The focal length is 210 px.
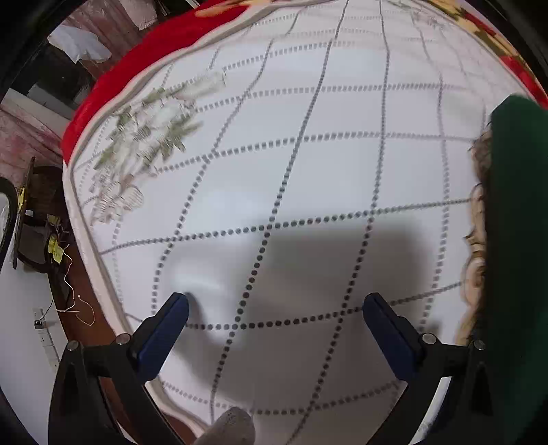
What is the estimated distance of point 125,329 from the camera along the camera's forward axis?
118mm

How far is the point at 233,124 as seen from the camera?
0.135 metres

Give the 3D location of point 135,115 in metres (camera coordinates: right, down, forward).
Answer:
(-0.148, -0.121, 0.158)

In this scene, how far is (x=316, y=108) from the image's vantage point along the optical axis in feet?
0.418

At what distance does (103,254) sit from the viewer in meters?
0.131

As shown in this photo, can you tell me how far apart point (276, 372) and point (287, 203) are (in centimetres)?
9.9

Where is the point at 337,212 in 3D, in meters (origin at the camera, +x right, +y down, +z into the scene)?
(0.034, -0.010, 0.112)

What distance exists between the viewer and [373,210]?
0.108 m

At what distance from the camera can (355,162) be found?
0.376ft

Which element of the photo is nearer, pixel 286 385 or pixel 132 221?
pixel 286 385

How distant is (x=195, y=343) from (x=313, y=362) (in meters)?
0.073

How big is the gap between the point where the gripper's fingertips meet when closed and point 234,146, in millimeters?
96

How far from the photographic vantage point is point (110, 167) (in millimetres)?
149

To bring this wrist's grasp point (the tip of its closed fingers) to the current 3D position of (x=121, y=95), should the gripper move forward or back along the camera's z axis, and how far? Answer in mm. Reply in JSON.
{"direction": "forward", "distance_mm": 40}

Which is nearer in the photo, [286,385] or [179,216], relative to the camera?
[286,385]

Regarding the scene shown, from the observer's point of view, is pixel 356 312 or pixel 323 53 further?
pixel 323 53

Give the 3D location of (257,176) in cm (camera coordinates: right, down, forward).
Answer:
(-1.1, -3.3, 12.4)

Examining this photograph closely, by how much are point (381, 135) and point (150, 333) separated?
16.8 cm

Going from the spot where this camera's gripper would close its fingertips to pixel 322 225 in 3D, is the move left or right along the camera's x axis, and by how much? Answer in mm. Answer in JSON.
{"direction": "right", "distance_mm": 26}

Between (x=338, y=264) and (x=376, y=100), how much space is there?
0.124 metres

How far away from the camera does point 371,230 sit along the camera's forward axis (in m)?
0.108

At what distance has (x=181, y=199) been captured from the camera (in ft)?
0.421

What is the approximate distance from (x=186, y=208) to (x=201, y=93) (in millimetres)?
110

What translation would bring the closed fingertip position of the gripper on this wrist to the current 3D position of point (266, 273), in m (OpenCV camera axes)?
(-0.005, -0.012, -0.018)
